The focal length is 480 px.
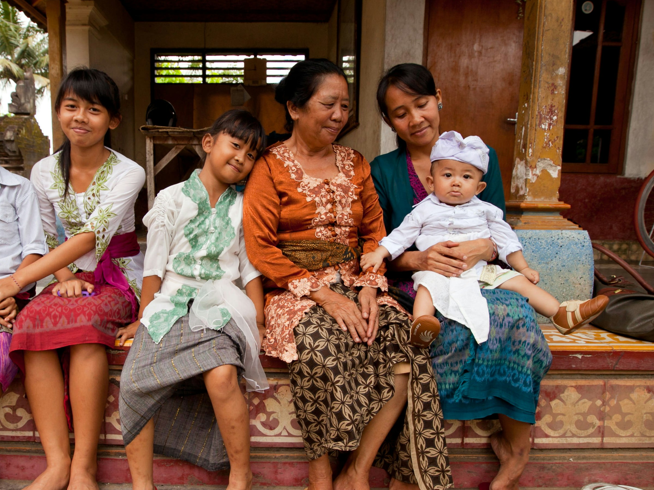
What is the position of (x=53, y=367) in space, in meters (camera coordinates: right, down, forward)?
(-1.04, 0.47, 1.67)

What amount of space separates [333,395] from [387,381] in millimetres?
219

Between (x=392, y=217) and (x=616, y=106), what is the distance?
4.09 meters

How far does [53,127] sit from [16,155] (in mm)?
5387

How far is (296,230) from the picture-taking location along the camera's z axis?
2057 millimetres

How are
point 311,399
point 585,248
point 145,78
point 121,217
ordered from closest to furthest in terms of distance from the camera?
point 311,399
point 121,217
point 585,248
point 145,78

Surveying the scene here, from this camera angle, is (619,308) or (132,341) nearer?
(132,341)

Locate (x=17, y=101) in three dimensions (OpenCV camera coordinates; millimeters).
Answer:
(-7507, -3480, 10899)

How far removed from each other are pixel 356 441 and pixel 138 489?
0.82 metres

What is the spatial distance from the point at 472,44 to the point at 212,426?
14.4ft

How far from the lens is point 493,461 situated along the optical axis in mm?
2077

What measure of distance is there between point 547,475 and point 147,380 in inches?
67.4

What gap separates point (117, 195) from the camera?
1.98 meters

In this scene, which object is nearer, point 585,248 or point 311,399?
point 311,399

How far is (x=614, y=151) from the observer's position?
5.34 metres

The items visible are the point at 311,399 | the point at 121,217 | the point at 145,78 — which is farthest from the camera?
the point at 145,78

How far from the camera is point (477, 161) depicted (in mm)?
2104

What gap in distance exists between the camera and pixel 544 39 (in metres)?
2.58

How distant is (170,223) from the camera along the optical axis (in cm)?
186

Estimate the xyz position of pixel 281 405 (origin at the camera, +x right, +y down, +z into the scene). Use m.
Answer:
(-0.20, 0.67, 1.94)

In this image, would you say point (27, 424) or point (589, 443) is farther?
point (589, 443)

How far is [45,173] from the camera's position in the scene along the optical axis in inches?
79.0

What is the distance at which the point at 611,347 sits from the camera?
2138 mm
